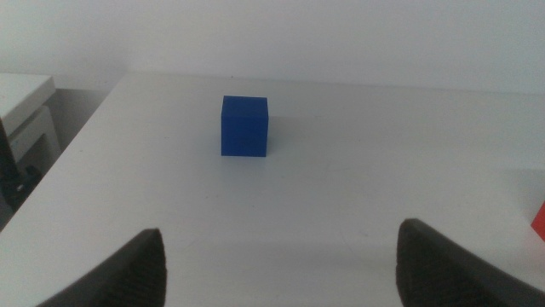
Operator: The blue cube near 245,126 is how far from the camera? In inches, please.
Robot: around 16.3 in
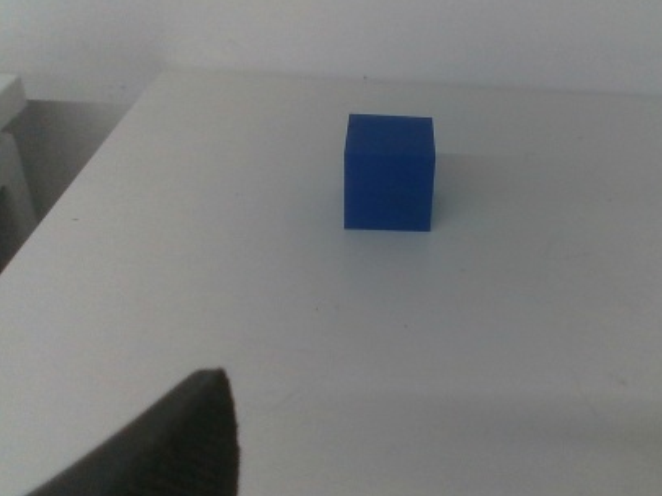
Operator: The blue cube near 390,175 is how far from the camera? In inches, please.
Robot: around 16.3 in
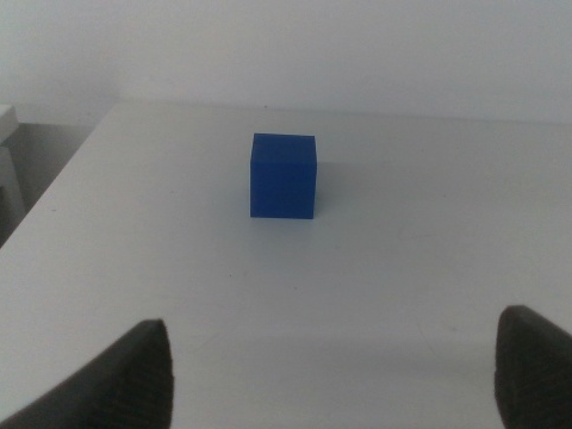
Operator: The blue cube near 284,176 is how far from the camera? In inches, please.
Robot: around 16.3 in
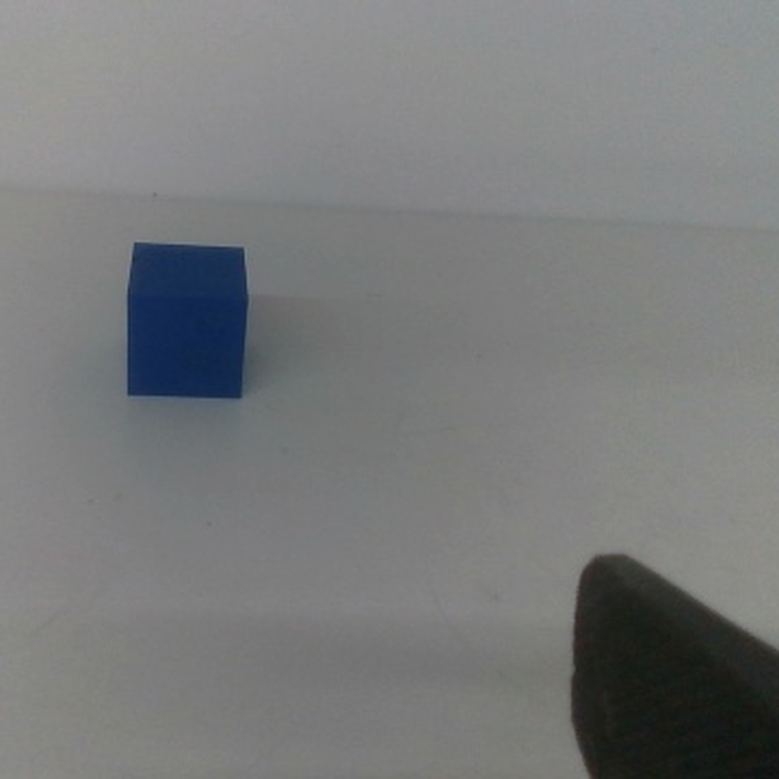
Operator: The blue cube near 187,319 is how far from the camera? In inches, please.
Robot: around 16.3 in
